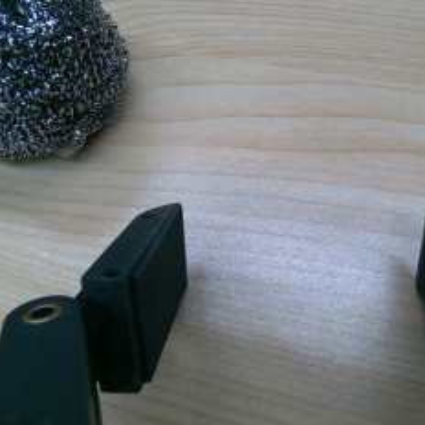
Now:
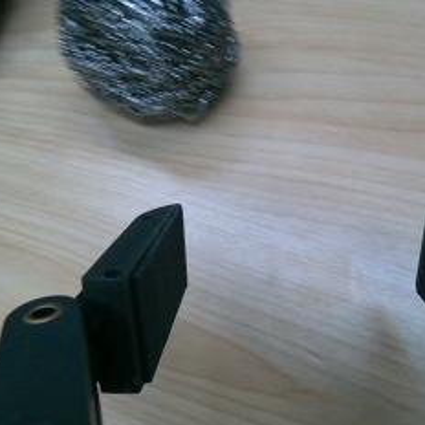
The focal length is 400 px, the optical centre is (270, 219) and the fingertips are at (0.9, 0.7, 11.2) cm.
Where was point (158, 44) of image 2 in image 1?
out of view
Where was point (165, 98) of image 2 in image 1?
[22, 131]
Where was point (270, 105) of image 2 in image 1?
[172, 128]
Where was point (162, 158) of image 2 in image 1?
[33, 208]
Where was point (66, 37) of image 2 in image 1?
out of view
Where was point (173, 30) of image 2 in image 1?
[8, 43]
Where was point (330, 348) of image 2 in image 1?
out of view
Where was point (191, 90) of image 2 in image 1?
[56, 119]
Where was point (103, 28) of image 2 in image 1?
out of view
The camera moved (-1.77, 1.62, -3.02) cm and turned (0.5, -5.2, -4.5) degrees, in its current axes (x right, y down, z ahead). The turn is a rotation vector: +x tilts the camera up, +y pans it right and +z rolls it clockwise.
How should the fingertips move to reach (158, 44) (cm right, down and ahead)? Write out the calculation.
Match in image 1: out of view, so can't triangulate
Depth ≈ 12.9 cm
Right of the camera = (x - centre x) × depth / focal length = (158 - 270) × 12.9 / 400 = -3.6 cm
Down from the camera = (y - centre y) × depth / focal length = (44 - 219) × 12.9 / 400 = -5.6 cm
Offset = (right, down, depth) - fingertips = (-3.6, -5.6, 12.9) - (0.9, 0.7, 11.2) = (-4.5, -6.3, 1.7) cm
Would the fingertips close on that exact spot? no
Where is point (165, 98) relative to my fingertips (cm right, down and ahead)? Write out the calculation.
Match in image 1: (22, 131)
Lens distortion: small
Corrected for the turn = (22, 131) rotated by (-0.5, 5.2, 4.5) degrees = (77, 122)
Disparity in x = 77 - 165 = -88 px
Pixels from centre = 77 - 270 = -193 px
Depth = (focal length × move right - pixels from centre × move ahead) / disparity = (400 × (-1.77) - (-193) × (-3.02)) / (-88) = (-708 - 582.86) / (-88) = -1290.86 / (-88) = 14.7 cm
Right of the camera = (x - centre x) × depth / focal length = (165 - 270) × 14.7 / 400 = -3.9 cm
Down from the camera = (y - centre y) × depth / focal length = (98 - 219) × 14.7 / 400 = -4.4 cm
Offset = (right, down, depth) - fingertips = (-3.9, -4.4, 14.7) - (0.9, 0.7, 11.2) = (-4.8, -5.1, 3.5) cm
Would the fingertips close on that exact spot? no
